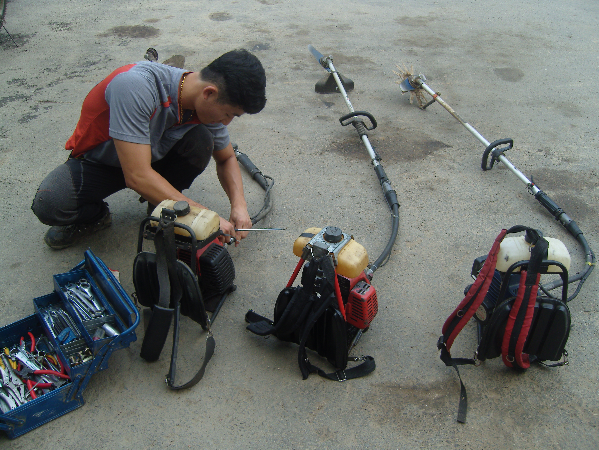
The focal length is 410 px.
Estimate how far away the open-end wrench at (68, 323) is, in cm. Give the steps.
Opposite edges: (54, 313), (80, 337)
Real size parallel to the image plane ~ 15.5 cm
Size in pixels = sqrt((80 - 54)**2 + (337 - 313)**2) = 35 px
Depth = focal length * real size / size in pixels = 410 * 15.5 / 35 = 181.6 cm
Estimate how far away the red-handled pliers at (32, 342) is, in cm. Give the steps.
Opposite edges: (29, 331), (32, 352)
Real size parallel to the image plane ~ 9.0 cm
Size in pixels = sqrt((32 - 29)**2 + (352 - 331)**2) = 21 px
Depth = focal length * real size / size in pixels = 410 * 9.0 / 21 = 175.7 cm
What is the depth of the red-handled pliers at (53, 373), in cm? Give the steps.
Opposite edges: (33, 371), (69, 376)
Real size parallel to the image plane ~ 14.1 cm
Size in pixels = sqrt((69 - 33)**2 + (376 - 371)**2) = 36 px
Depth = focal length * real size / size in pixels = 410 * 14.1 / 36 = 160.6 cm
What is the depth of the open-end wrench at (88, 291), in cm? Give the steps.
Opposite edges: (79, 281), (104, 310)
Real size parallel to the image plane ~ 17.8 cm
Size in pixels = sqrt((104 - 79)**2 + (310 - 281)**2) = 38 px
Depth = focal length * real size / size in pixels = 410 * 17.8 / 38 = 192.1 cm
